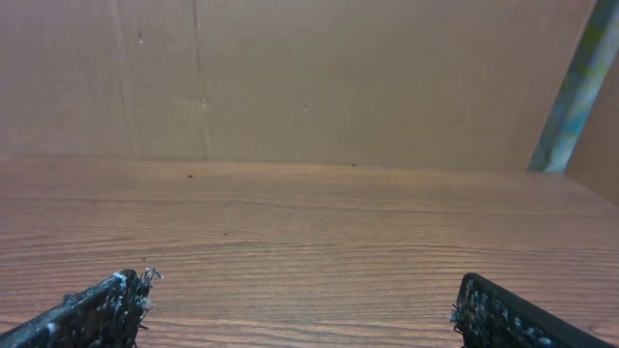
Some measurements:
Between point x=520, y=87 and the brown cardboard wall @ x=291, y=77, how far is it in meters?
Best guess: 0.431 m.
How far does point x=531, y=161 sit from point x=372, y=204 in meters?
0.397 m or so.
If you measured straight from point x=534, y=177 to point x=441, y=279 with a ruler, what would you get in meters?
It's about 0.419 m.
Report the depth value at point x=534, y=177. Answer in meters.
About 0.624 m from the camera.
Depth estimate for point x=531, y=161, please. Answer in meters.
The depth is 0.648 m.
